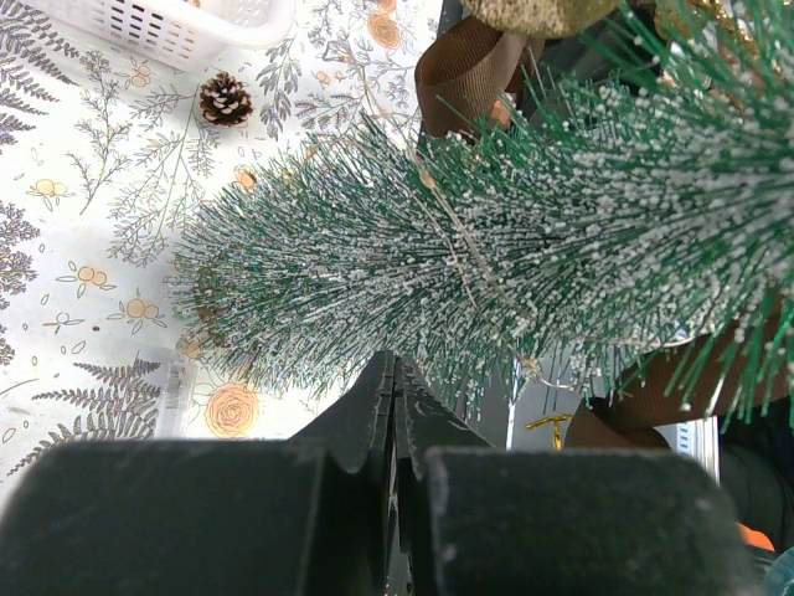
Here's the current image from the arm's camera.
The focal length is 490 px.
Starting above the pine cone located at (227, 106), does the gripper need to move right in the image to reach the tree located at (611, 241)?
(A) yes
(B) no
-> (A) yes
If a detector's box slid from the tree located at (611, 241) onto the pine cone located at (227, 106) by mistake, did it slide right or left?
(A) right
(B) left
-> (B) left
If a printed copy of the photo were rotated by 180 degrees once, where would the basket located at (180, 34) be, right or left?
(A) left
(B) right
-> (B) right
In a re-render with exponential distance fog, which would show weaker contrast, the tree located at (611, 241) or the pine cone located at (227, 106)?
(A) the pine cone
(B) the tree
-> (A) the pine cone
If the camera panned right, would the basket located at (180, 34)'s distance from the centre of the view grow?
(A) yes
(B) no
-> (A) yes
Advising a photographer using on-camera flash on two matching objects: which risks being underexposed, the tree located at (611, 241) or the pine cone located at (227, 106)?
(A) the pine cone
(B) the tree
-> (A) the pine cone
